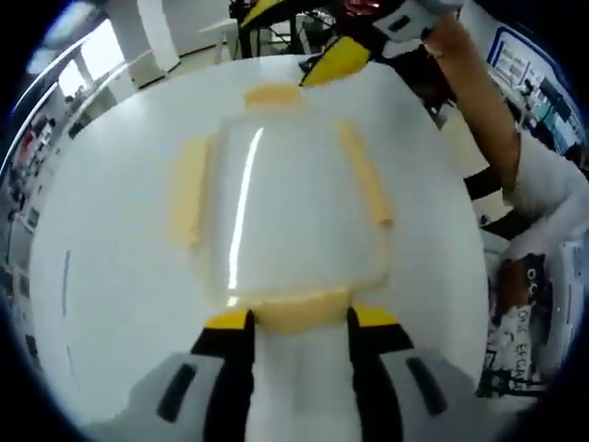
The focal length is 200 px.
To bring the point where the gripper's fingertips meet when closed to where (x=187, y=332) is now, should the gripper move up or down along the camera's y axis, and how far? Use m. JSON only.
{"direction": "down", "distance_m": 0.034}

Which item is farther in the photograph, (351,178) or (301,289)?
(351,178)

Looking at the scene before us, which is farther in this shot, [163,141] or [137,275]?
[163,141]

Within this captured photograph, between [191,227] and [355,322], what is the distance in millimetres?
139

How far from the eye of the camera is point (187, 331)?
0.111 m

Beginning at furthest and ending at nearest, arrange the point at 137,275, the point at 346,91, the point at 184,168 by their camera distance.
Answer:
the point at 346,91, the point at 184,168, the point at 137,275

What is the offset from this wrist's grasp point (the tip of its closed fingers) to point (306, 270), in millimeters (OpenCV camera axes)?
(9, -16, 7)

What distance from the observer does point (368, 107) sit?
206 mm

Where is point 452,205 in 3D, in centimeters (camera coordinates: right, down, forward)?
(15.5, -1.5, 14.9)

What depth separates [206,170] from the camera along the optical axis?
16.8cm

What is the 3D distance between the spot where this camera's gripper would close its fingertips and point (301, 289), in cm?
0.6

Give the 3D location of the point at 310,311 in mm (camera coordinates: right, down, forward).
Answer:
(8, 58, 115)

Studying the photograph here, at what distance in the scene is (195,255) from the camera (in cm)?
13.6

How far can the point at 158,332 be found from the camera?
108 mm

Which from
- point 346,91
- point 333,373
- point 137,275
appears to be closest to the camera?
point 333,373

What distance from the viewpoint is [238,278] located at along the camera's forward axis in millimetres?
129

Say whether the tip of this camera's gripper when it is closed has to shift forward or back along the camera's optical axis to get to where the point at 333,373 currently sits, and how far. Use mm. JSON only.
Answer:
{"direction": "back", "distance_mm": 24}

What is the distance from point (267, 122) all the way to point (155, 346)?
0.246m

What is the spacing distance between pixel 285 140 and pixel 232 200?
0.080 metres

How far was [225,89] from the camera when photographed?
0.769 ft

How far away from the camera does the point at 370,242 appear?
0.138m

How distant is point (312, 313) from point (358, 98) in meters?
0.257

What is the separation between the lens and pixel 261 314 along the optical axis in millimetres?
115

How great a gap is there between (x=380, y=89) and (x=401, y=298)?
0.946 feet

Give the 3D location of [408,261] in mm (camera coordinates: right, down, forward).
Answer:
(85, 32, 130)

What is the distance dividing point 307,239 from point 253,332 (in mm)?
75
